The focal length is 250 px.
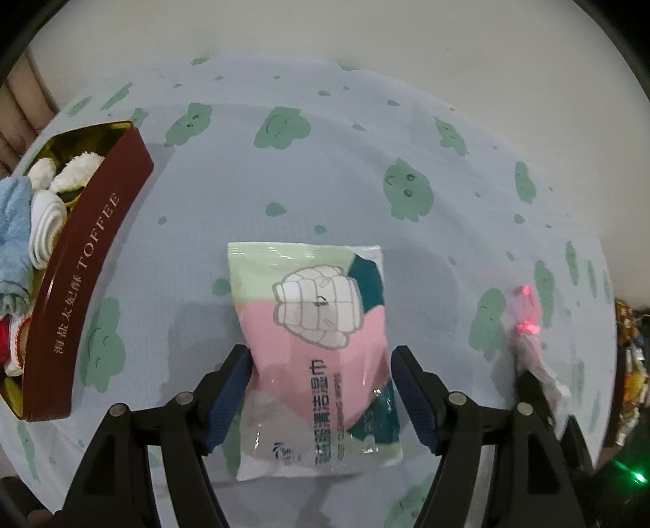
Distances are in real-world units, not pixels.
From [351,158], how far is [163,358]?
0.190 metres

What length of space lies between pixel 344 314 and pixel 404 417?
0.075 m

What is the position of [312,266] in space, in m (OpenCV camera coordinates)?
(-0.004, -0.006, 0.117)

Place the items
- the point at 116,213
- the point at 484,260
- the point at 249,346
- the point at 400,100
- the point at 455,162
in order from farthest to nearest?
the point at 400,100 > the point at 455,162 > the point at 484,260 > the point at 116,213 > the point at 249,346

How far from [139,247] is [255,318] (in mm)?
106

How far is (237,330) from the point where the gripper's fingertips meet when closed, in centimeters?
4.6

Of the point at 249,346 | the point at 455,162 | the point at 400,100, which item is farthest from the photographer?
the point at 400,100

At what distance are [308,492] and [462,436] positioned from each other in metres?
0.103

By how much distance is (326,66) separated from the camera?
223 millimetres

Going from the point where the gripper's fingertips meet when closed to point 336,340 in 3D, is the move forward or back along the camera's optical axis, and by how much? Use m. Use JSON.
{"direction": "back", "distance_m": 0.022}

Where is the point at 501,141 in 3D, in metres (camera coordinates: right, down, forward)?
(0.217, -0.166, 0.208)

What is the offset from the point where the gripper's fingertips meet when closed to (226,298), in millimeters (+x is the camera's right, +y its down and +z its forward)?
(-53, -24, 5)

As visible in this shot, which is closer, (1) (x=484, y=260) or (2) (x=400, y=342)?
(2) (x=400, y=342)

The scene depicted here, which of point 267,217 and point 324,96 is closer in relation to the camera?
point 267,217

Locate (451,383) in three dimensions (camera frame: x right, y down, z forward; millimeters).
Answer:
(81, 65, 132)

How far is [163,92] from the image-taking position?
191 mm

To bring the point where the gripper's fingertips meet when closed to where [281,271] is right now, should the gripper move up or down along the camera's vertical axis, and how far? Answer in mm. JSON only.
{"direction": "up", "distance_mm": 39}

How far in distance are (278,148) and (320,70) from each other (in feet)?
0.512

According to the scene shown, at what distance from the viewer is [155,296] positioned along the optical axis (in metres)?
0.130

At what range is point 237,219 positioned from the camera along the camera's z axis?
151mm

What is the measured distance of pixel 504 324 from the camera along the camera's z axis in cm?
14.7

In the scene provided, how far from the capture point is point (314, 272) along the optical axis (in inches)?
4.59

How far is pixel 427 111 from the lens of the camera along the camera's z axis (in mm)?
213

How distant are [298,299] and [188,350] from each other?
72mm

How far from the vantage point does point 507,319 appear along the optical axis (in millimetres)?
148

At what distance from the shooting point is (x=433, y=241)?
0.161 metres

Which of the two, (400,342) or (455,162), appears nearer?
(400,342)
